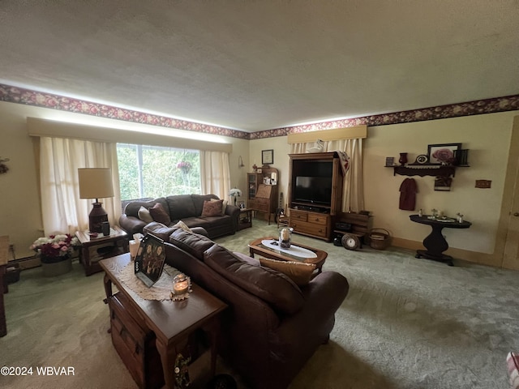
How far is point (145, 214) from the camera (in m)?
3.391
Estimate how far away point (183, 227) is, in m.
2.586
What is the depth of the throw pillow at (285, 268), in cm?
142.0
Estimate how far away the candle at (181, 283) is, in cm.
134.0
